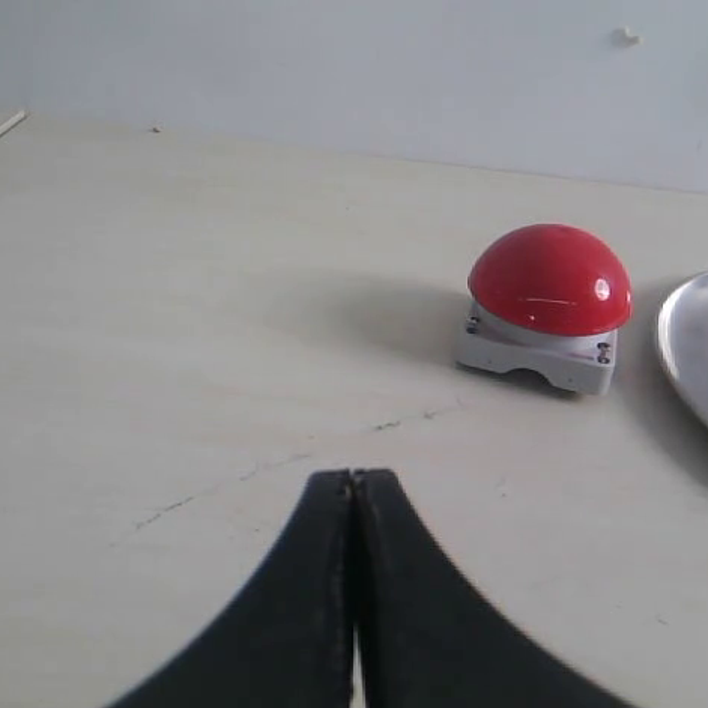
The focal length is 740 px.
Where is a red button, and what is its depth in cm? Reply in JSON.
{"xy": [550, 278], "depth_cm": 34.5}
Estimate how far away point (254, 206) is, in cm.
56.8
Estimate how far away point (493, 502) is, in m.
0.341
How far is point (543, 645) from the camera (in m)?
0.286
